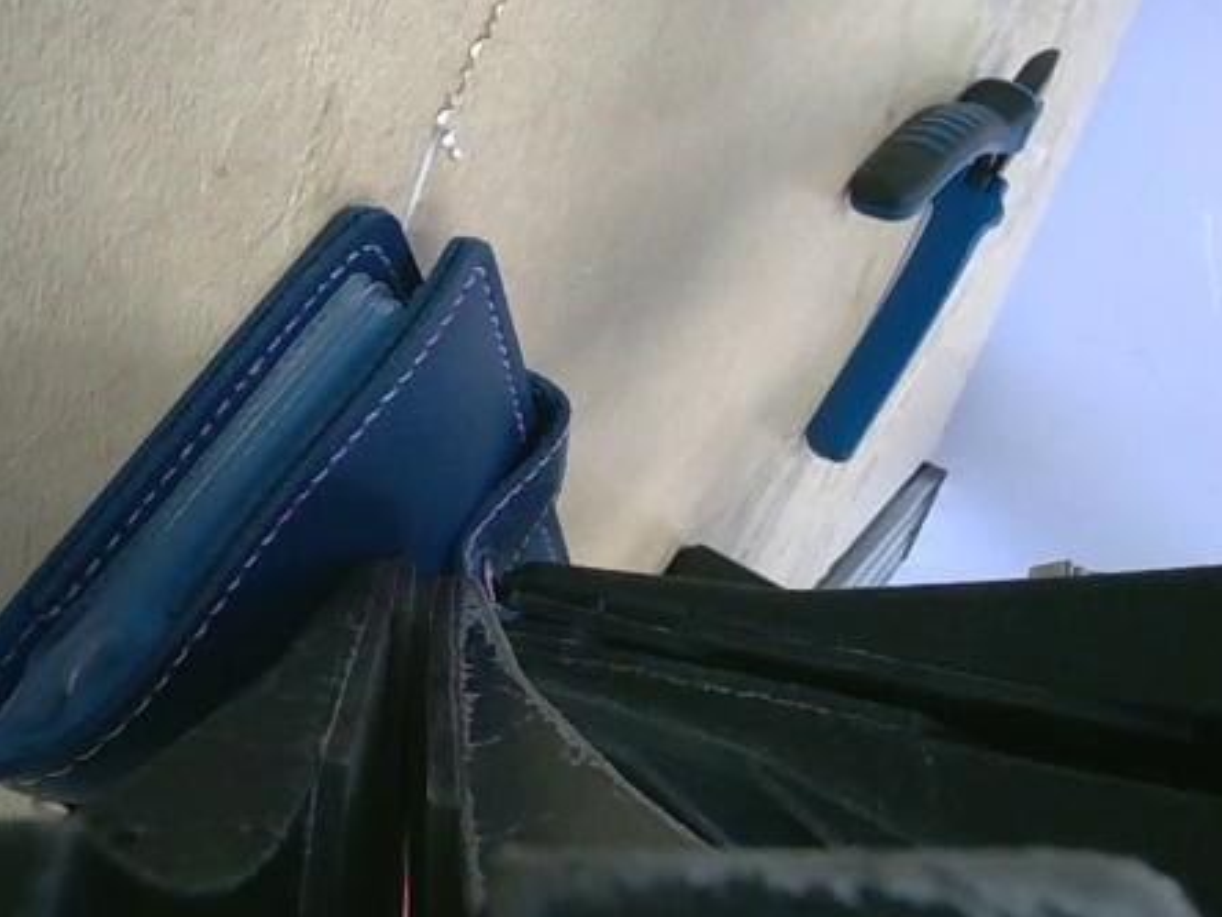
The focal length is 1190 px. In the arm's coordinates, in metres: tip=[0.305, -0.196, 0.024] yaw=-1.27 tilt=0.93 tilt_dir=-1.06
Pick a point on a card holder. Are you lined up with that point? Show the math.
Card holder: at (359, 444)
Spot straight below the gripper: (299, 522)
Error right in the image: about -0.004 m
Error up in the image: about 0.025 m
Image right, in the arm's axes = (cos(yaw), sin(yaw)) = (cos(-1.27), sin(-1.27)) = (0.296, -0.955)
Image up, in the arm's axes = (-sin(yaw), cos(yaw)) = (0.955, 0.296)
Move = error right * image right + error up * image up = -0.004 * (0.296, -0.955) + 0.025 * (0.955, 0.296) = (0.023, 0.011) m
Goal = tip + move = (0.305, -0.196) + (0.023, 0.011) = (0.328, -0.185) m
Length of the move = sqrt(0.023^2 + 0.011^2) = 0.025 m
Lined up (within 0.02 m)? 0.025 >= 0.02, so no
